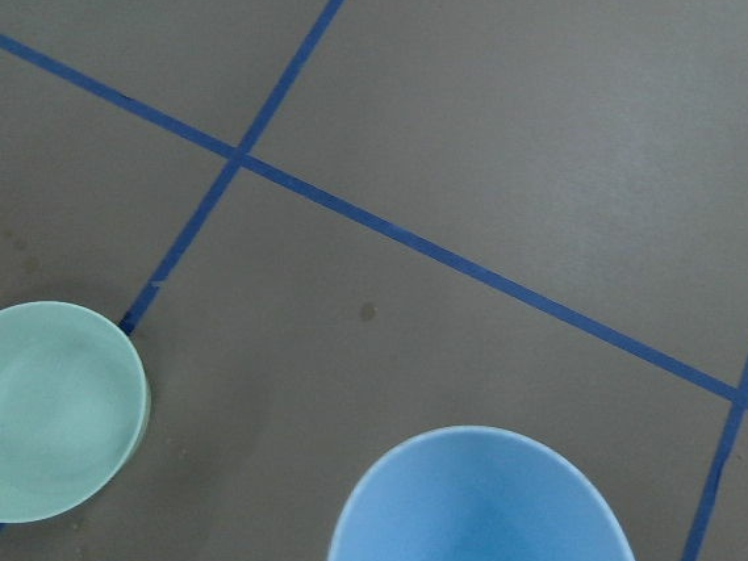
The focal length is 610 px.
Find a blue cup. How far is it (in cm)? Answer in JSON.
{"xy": [437, 499], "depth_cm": 15.2}
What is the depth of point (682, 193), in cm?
45.6
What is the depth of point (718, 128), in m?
0.474
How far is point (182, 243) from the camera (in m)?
0.411
